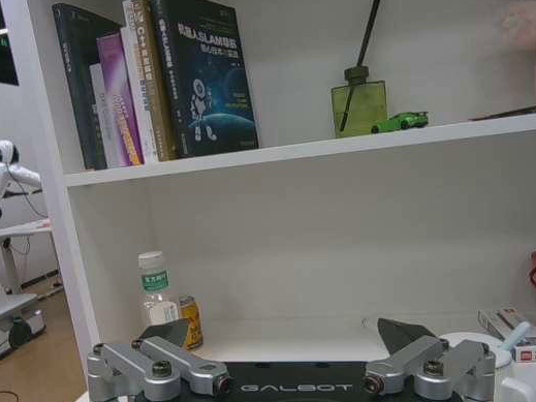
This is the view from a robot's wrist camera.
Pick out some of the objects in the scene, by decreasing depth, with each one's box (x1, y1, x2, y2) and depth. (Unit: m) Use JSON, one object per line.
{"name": "yellow can", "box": [180, 296, 203, 349], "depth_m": 0.735}
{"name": "green glass bottle", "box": [332, 66, 388, 137], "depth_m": 0.688}
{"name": "clear plastic bottle", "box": [138, 251, 180, 327], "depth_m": 0.643}
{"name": "white robot", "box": [190, 79, 217, 142], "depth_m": 0.635}
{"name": "dark blue book", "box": [53, 3, 121, 169], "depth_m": 0.634}
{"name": "purple book", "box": [97, 33, 144, 165], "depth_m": 0.622}
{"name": "green toy car", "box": [371, 112, 429, 133], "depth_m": 0.518}

